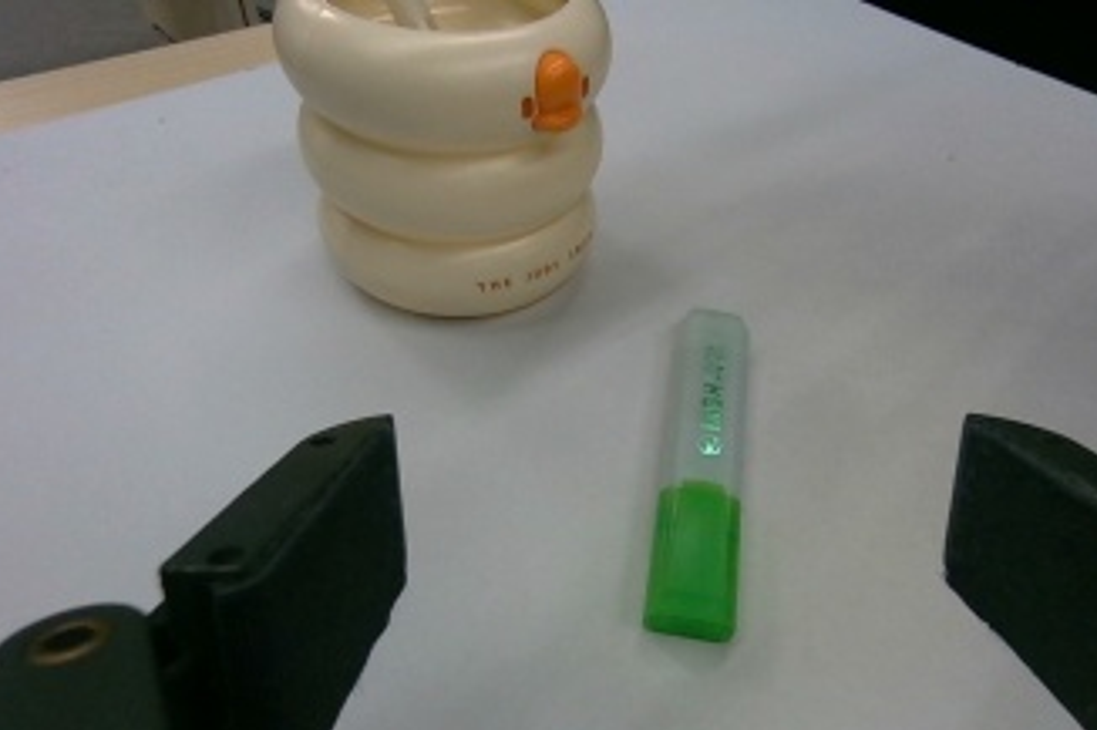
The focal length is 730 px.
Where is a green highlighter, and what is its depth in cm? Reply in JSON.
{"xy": [691, 603], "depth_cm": 19.0}
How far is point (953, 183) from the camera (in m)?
0.371
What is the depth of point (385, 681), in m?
0.180
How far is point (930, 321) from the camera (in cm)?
29.5
